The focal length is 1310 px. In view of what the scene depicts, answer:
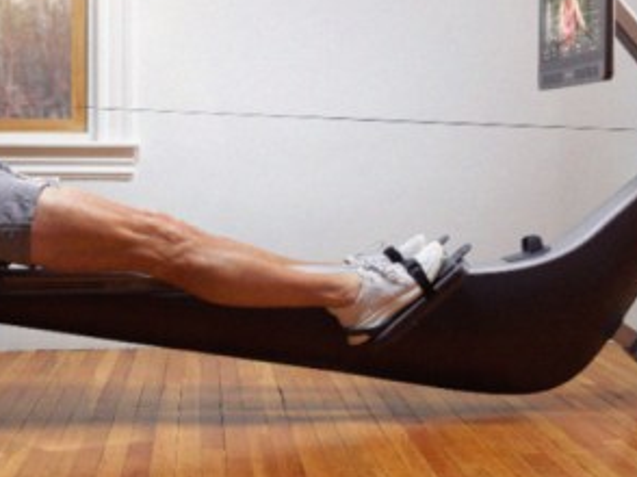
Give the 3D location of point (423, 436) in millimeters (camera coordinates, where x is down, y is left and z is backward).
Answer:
(435, -230, -2885)

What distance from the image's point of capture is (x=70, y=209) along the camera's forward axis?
268 cm

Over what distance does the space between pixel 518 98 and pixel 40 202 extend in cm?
208

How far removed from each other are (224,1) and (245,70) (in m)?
0.23

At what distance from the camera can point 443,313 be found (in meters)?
2.74

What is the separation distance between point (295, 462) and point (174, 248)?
503 millimetres

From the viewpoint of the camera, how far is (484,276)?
2.73 m

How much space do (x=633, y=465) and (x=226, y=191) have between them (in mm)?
1964

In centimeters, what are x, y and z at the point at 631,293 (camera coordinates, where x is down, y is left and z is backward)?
(12, -68, -288)

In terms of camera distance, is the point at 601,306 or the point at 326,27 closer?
the point at 601,306

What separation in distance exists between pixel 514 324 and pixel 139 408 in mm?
993

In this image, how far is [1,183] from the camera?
2.71m

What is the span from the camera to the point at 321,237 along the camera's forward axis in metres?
4.26

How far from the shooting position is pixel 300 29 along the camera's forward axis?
13.9ft

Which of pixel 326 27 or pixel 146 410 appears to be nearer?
pixel 146 410

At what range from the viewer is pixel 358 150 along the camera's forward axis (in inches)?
168

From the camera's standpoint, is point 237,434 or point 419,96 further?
point 419,96

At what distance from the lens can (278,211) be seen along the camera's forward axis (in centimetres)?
424

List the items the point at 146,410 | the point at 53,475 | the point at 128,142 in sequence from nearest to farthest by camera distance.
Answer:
the point at 53,475 → the point at 146,410 → the point at 128,142

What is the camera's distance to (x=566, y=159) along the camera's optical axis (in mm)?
4341

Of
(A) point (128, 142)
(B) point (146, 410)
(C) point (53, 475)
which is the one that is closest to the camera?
(C) point (53, 475)

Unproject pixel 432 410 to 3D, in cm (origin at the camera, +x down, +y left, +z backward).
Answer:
(42, -28, -319)

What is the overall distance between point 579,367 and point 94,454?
107cm
